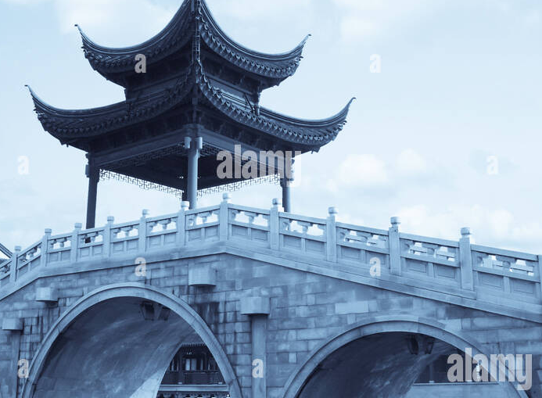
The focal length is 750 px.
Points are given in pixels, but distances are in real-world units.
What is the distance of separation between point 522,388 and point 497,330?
3.16 feet

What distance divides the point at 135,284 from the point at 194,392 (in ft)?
80.4

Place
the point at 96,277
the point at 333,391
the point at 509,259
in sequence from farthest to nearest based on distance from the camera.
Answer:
the point at 96,277
the point at 333,391
the point at 509,259

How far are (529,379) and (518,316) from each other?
0.98 metres

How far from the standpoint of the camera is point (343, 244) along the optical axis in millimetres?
14232

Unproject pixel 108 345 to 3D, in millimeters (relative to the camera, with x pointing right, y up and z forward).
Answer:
(-4417, -3968, 20193)

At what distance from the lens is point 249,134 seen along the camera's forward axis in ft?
68.6

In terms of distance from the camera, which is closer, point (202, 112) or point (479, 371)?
point (479, 371)

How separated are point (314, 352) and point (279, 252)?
84.8 inches

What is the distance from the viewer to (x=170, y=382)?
41.0 meters

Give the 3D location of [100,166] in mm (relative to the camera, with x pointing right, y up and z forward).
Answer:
(-4986, 938, 21770)

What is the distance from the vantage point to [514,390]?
11824 mm

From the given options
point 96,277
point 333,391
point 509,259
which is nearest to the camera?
point 509,259

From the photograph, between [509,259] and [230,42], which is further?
[230,42]

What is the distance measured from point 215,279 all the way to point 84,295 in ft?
13.6

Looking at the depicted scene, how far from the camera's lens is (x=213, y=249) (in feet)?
52.6

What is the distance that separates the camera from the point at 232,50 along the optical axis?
2080 centimetres

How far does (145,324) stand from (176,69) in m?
7.19

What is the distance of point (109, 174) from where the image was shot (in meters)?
22.3

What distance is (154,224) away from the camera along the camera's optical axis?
17.5 meters

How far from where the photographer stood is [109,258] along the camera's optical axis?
1803cm

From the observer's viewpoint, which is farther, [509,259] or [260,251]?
[260,251]

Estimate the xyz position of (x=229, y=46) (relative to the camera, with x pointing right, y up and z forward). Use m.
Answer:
(-1.15, 4.22, 20.69)
